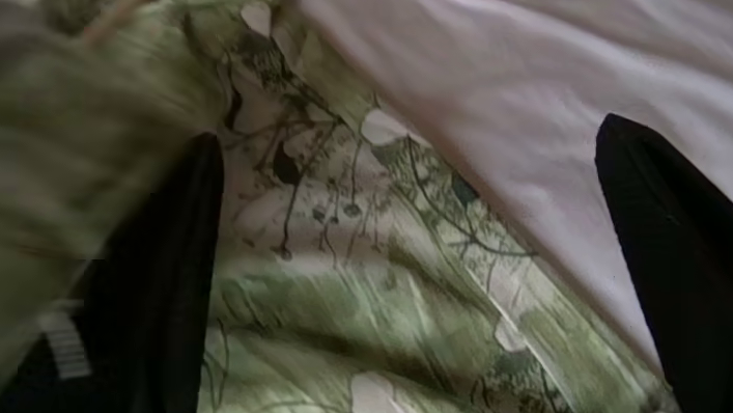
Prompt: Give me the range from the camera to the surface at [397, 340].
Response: 32.2 centimetres

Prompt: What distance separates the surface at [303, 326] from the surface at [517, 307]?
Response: 10.9 centimetres

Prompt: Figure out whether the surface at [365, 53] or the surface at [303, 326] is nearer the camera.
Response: the surface at [303, 326]

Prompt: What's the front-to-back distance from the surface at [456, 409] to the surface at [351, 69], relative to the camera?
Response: 5.5 centimetres

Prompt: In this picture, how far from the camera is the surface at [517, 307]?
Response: 34.2 centimetres

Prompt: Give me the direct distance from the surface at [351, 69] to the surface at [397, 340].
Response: 14.2 centimetres

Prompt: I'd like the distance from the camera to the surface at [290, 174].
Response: 33.1 centimetres

